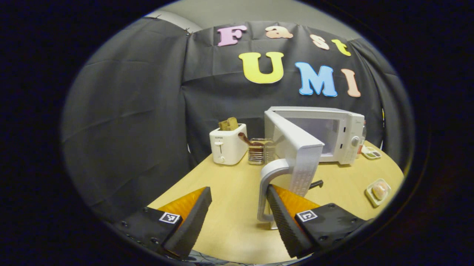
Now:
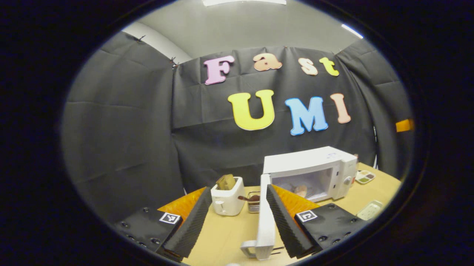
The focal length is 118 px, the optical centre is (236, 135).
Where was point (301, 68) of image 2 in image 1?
[312, 42]
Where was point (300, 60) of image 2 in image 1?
[312, 35]
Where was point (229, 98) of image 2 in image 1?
[240, 56]
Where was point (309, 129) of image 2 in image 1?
[317, 92]
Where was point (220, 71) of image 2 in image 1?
[233, 36]
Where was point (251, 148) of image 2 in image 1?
[259, 101]
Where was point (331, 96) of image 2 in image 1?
[342, 69]
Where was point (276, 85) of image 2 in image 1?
[287, 50]
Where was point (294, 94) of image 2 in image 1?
[305, 59]
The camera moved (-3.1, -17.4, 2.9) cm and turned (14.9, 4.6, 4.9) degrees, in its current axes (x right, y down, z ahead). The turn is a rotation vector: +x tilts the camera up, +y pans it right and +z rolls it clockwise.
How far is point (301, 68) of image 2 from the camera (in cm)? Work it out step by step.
Same point in image 1: (312, 42)
Lens distortion: too large to triangulate
Estimated depth: about 83.7 cm
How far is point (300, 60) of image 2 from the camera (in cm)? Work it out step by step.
Same point in image 1: (312, 35)
Lens distortion: too large to triangulate
Estimated depth: about 84.4 cm
